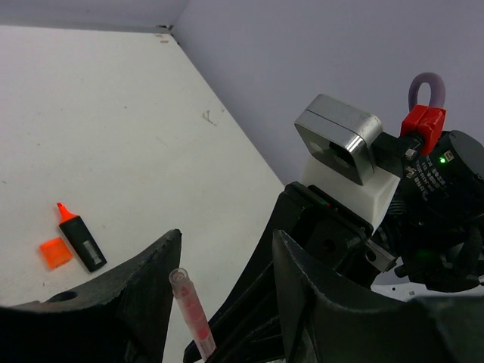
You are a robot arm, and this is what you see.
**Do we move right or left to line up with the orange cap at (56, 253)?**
Left

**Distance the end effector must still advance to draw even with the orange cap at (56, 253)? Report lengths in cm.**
Approx. 9.3 centimeters

